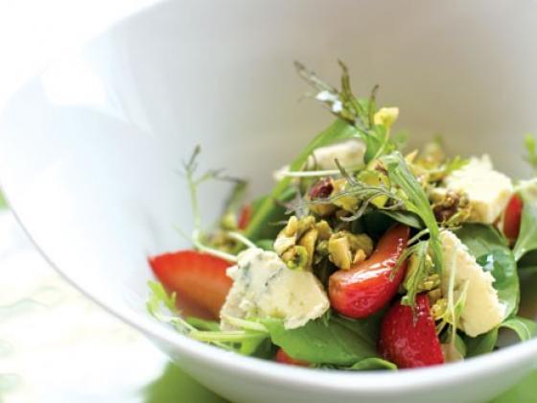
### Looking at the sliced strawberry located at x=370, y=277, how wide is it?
approx. 1.7 centimeters

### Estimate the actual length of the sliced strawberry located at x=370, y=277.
approx. 3.8 centimeters

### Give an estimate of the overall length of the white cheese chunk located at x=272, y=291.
approx. 3.4 centimeters

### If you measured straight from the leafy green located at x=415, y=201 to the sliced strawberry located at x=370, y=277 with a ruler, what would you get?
approx. 3.1 centimeters

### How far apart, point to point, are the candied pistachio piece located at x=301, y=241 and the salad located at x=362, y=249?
approx. 2.2 centimeters

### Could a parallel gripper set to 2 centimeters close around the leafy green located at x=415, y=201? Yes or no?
yes

